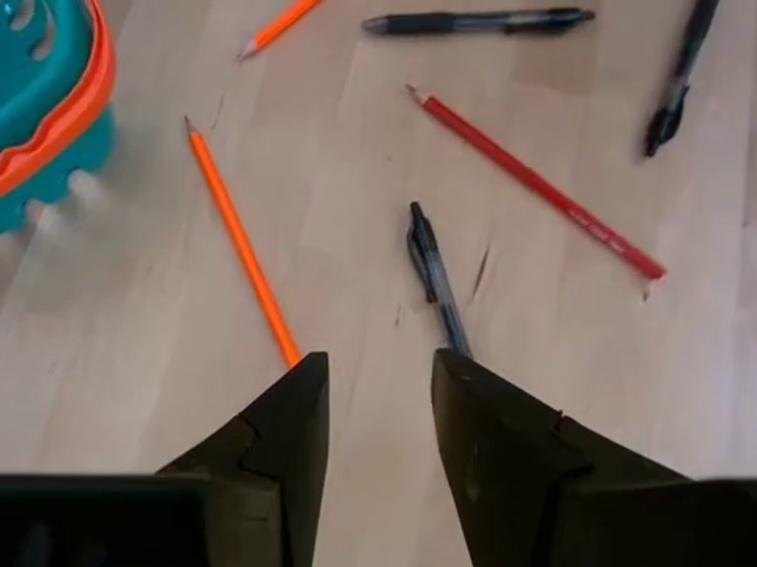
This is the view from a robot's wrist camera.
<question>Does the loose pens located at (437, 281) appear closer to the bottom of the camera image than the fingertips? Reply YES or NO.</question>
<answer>NO</answer>
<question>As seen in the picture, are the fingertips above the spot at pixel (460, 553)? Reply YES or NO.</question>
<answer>YES</answer>
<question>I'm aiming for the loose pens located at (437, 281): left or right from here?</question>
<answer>right</answer>
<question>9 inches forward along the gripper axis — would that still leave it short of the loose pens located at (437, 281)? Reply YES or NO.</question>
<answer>NO</answer>
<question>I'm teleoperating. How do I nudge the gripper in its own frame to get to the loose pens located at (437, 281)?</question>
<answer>right by 1.9 inches, down by 1.2 inches, forward by 6.1 inches</answer>
